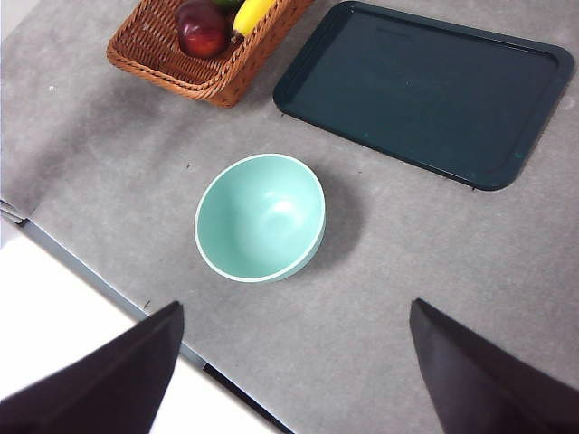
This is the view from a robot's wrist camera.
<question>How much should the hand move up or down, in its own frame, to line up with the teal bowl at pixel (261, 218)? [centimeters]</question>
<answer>down by 7.3</answer>
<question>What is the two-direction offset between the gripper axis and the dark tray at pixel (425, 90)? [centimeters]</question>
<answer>right by 12.9; up by 4.1</answer>
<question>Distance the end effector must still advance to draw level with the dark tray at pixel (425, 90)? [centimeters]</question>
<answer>32.3</answer>
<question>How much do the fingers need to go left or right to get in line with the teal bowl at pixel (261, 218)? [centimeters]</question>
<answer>left by 3.5</answer>
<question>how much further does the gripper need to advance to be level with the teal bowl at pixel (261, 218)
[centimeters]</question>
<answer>26.2</answer>
